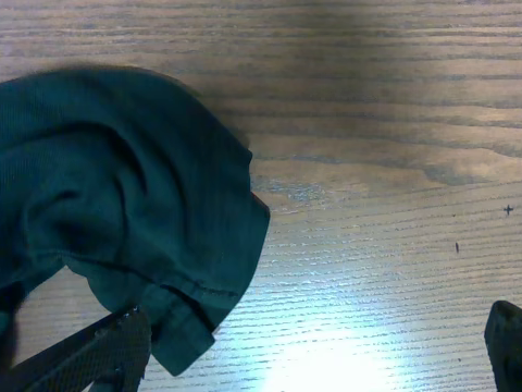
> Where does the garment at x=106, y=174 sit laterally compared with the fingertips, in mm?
97 millimetres to the left.
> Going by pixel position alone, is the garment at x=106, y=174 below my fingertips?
No.
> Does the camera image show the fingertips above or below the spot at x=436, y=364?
Above.
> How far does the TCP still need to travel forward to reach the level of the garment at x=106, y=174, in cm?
8.4 centimetres.
